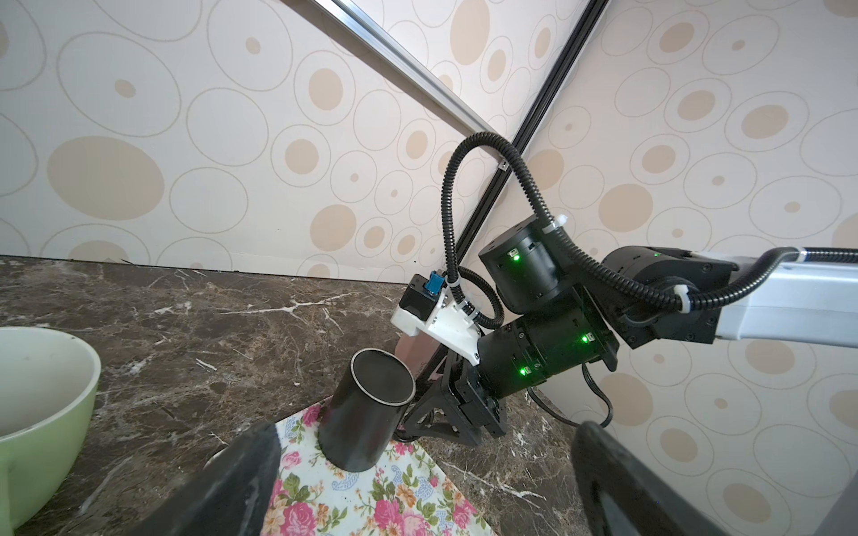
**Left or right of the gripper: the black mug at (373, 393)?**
Left.

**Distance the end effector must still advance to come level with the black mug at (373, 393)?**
159 mm.

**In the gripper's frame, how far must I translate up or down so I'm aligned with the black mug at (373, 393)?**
155 mm down.

